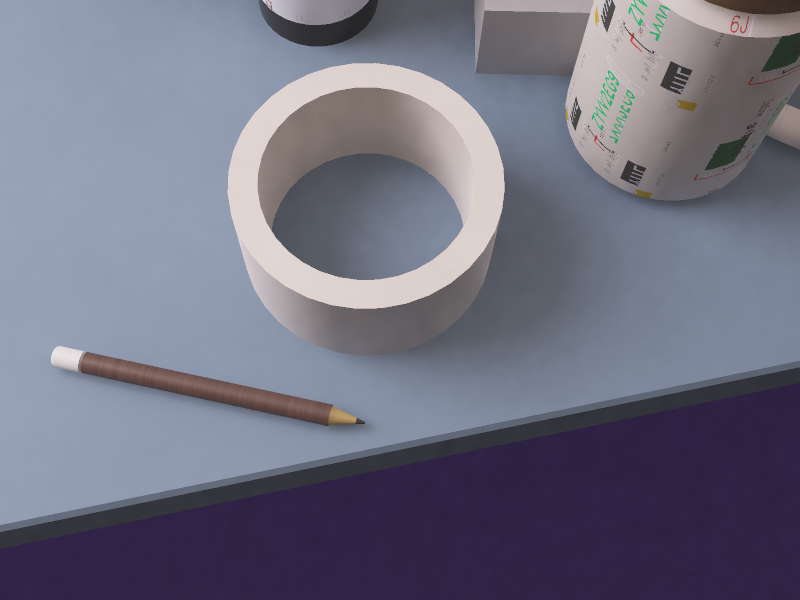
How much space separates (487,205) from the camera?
371 millimetres

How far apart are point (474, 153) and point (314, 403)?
106 mm

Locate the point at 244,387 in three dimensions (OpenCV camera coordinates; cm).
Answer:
(-5.6, 3.2, 38.8)

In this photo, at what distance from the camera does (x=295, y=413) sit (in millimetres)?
385

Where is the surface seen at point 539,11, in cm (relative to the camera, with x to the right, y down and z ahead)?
(5.3, -11.0, 40.9)

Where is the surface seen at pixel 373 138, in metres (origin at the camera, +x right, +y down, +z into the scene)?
(-0.010, -0.064, 0.422)

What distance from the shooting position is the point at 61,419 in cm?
39.0

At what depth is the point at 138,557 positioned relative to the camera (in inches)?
41.15

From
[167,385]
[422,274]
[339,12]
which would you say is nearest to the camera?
[422,274]

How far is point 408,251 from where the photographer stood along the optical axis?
1.369 ft

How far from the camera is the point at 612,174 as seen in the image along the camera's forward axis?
417 mm

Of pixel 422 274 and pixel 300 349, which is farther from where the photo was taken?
pixel 300 349

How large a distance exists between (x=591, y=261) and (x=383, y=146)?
94mm

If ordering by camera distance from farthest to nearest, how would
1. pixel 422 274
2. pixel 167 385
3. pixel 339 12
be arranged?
pixel 339 12, pixel 167 385, pixel 422 274

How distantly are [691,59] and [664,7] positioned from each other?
0.02 m

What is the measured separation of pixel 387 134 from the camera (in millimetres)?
418

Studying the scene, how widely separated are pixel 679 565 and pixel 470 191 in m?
0.77

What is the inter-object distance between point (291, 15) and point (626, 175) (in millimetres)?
149

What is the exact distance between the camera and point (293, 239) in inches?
16.47

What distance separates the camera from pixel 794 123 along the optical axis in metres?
0.43

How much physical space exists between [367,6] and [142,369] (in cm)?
17.6

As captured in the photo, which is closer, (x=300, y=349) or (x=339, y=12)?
(x=300, y=349)

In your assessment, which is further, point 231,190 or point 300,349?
point 300,349
